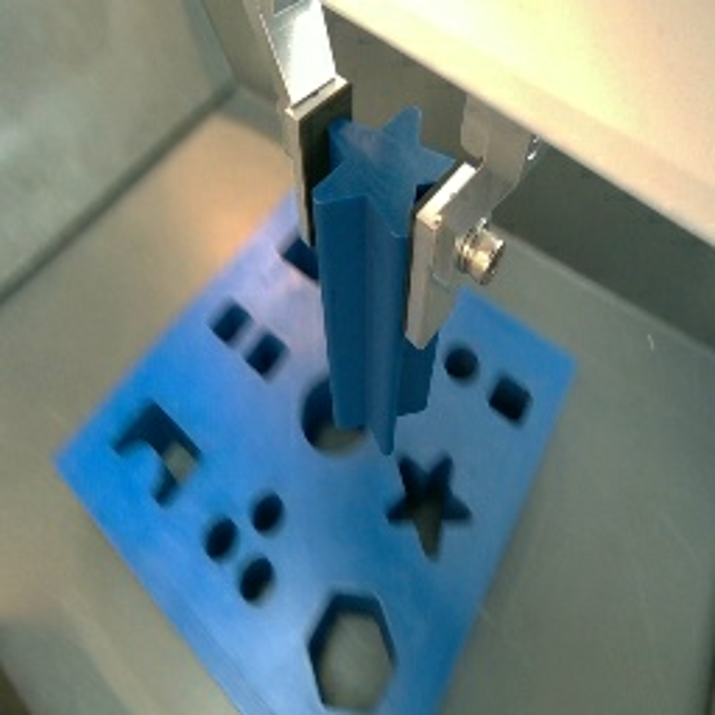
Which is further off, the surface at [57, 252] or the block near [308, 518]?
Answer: surface at [57, 252]
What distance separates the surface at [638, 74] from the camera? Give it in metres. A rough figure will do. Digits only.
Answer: 0.06
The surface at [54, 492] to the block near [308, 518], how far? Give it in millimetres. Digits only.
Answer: 194
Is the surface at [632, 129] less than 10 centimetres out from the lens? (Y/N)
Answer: Y
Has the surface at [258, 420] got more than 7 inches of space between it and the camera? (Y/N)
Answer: Y
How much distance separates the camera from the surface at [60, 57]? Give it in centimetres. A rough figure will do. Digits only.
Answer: 41
